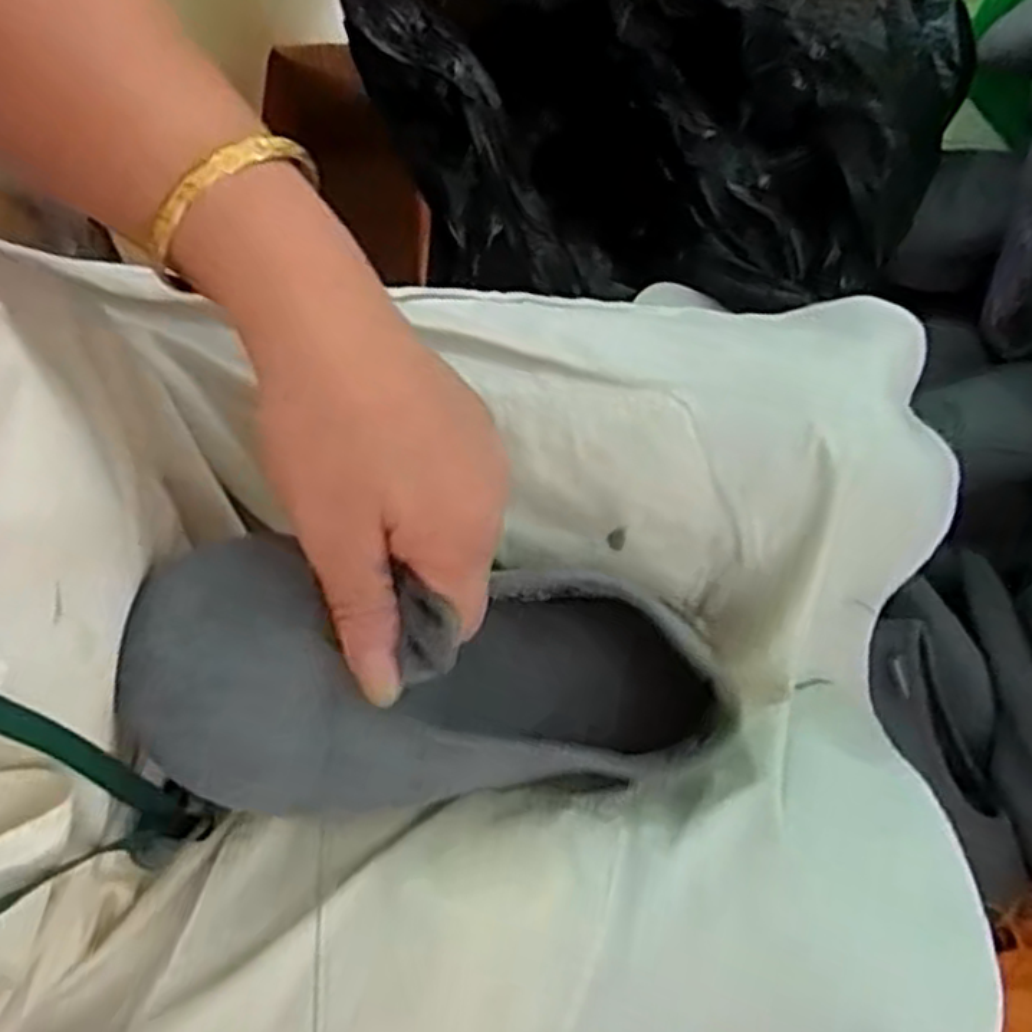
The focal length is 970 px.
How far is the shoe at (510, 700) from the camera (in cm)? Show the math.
Edge pixels: (117, 672), (705, 676)
Physical size across the view ≈ 21.8 cm
Size in pixels = sqrt((705 - 117)^2 + (676 - 672)^2) = 588 px
Depth = focal length * physical size / size in pixels = 970 * 21.8 / 588 = 36.0 cm
